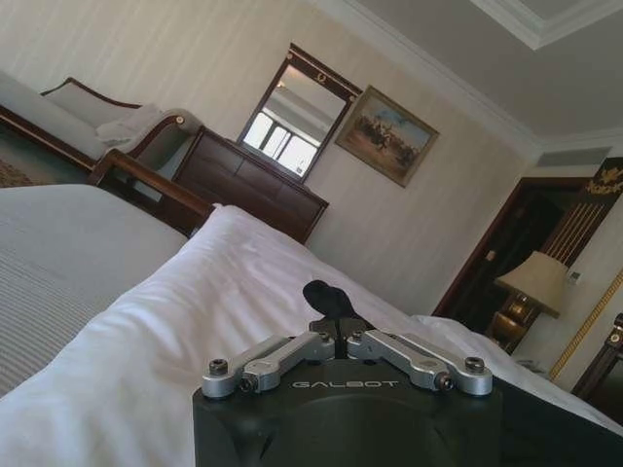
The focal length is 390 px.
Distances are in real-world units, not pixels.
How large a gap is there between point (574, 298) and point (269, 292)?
2.455 meters

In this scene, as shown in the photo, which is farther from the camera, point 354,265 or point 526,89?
point 354,265

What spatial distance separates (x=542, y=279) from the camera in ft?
7.820

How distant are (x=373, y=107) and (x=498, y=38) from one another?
1.130 m

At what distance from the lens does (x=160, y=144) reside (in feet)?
9.247

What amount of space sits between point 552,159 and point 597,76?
1059 millimetres

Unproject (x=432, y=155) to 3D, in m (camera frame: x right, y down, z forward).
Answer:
(1.129, -0.791, 3.640)

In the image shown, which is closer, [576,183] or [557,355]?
[557,355]

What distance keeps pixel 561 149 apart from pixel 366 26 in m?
2.058

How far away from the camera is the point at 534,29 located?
2.554 metres

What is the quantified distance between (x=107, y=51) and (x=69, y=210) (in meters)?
2.841

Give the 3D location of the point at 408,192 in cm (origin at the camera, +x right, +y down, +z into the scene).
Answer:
(90.3, -44.2, 366.9)

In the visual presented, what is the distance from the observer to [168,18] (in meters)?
3.210

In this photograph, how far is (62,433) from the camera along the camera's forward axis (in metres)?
0.228

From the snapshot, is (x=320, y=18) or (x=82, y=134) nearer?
(x=82, y=134)

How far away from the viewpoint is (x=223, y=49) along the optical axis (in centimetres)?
329.5

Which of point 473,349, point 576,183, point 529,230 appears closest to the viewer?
point 473,349

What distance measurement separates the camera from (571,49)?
240.8cm

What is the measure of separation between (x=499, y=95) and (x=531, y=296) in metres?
1.950

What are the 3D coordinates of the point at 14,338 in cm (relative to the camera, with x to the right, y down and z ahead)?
(-40.0, 13.3, 50.9)

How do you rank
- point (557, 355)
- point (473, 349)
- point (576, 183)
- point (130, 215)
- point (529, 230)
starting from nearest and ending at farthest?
point (130, 215), point (473, 349), point (557, 355), point (576, 183), point (529, 230)

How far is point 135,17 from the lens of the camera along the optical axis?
10.429 feet

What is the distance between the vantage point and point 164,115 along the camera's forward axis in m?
2.639
